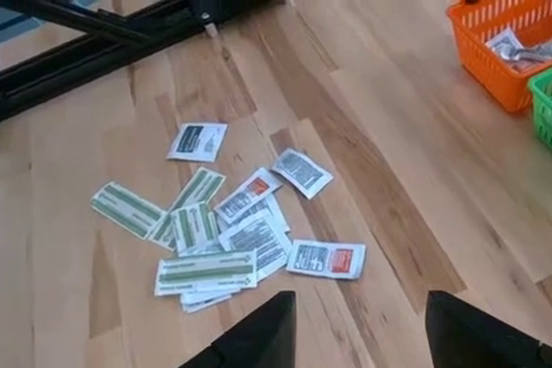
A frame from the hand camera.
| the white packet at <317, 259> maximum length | 0.062 meters. |
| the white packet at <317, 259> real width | 0.028 meters. |
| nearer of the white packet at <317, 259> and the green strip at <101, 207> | The white packet. |
